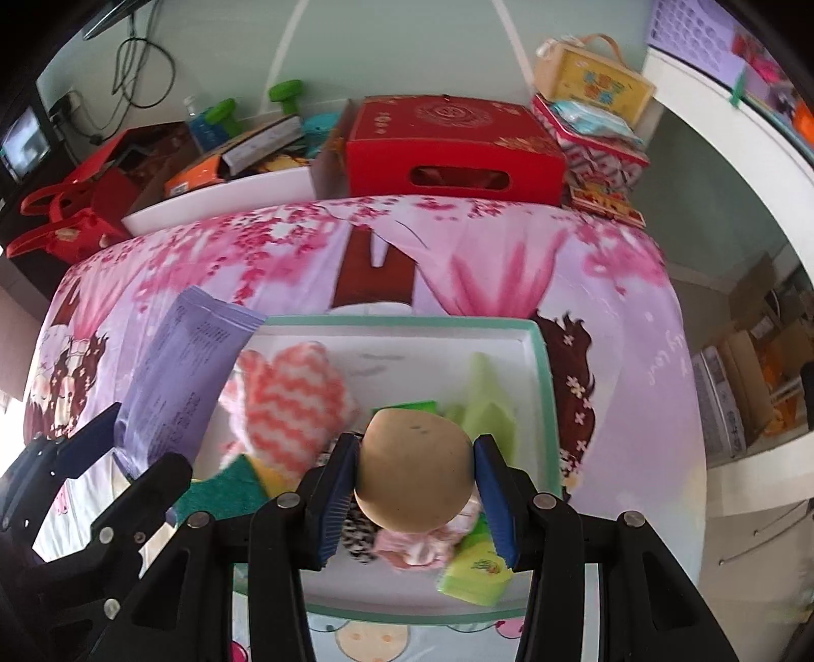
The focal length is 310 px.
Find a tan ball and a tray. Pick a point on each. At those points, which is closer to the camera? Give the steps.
Tan ball: pixel (416, 472), depth ≈ 10.6 cm
Tray: pixel (388, 359), depth ≈ 26.3 cm
Compare the depths: 10.6 < 26.3
Closer to the camera: tan ball
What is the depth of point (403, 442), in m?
0.11
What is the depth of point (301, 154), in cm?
43.7
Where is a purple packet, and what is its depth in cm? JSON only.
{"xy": [173, 391], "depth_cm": 9.9}
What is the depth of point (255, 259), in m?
0.32
